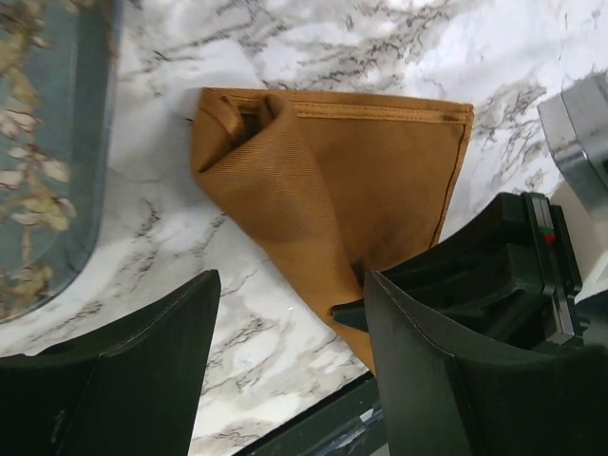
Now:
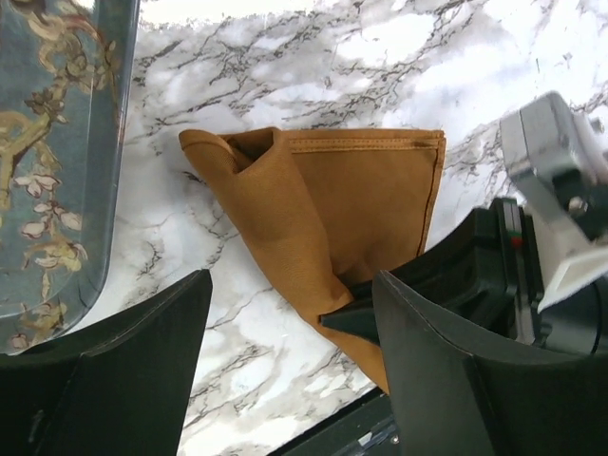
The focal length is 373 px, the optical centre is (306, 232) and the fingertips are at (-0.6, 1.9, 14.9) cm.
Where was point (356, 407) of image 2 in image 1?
[360, 383]
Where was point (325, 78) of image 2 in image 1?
[346, 17]
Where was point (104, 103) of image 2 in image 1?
[93, 23]
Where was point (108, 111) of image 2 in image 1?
[99, 34]
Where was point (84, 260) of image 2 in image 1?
[71, 218]
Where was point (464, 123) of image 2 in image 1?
[486, 81]
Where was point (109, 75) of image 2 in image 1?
out of view
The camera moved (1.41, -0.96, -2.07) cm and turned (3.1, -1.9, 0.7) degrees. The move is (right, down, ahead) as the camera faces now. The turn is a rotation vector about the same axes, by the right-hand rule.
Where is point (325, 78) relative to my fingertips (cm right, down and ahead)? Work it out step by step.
In image 1: (346, 17)
Lens distortion: small
With the camera's turn undone = (346, 17) rotated by (-3.1, 1.9, -0.7) degrees = (355, 42)
Shift in y = 42 - 78 = -36 px
Pixels from centre = 42 - 232 = -190 px
Depth = (focal length * move down - pixels from centre * move ahead) / shift = (373 * (-0.96) - (-190) * (-2.07)) / (-36) = (-358.08 - 393.3) / (-36) = -751.38 / (-36) = 20.9 cm
Right of the camera = (x - centre x) * depth / focal length = (325 - 306) * 20.9 / 373 = 1.1 cm
Down from the camera = (y - centre y) * depth / focal length = (78 - 232) * 20.9 / 373 = -8.6 cm
Offset = (right, down, depth) - fingertips = (1.1, -8.6, 20.9) - (-0.6, 1.9, 14.9) = (1.7, -10.5, 6.0) cm
Would closing now pinch that exact spot? no
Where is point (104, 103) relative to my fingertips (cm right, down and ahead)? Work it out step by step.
In image 1: (93, 23)
Lens distortion: small
With the camera's turn undone = (93, 23) rotated by (-3.1, 1.9, -0.7) degrees = (112, 55)
Shift in y = 55 - 103 = -48 px
Pixels from centre = 55 - 232 = -177 px
Depth = (focal length * move down - pixels from centre * move ahead) / shift = (373 * (-0.96) - (-177) * (-2.07)) / (-48) = (-358.08 - 366.39) / (-48) = -724.47 / (-48) = 15.1 cm
Right of the camera = (x - centre x) * depth / focal length = (104 - 306) * 15.1 / 373 = -8.2 cm
Down from the camera = (y - centre y) * depth / focal length = (103 - 232) * 15.1 / 373 = -5.2 cm
Offset = (right, down, depth) - fingertips = (-8.2, -5.2, 15.1) - (-0.6, 1.9, 14.9) = (-7.6, -7.1, 0.2) cm
Would closing now pinch that exact spot? no
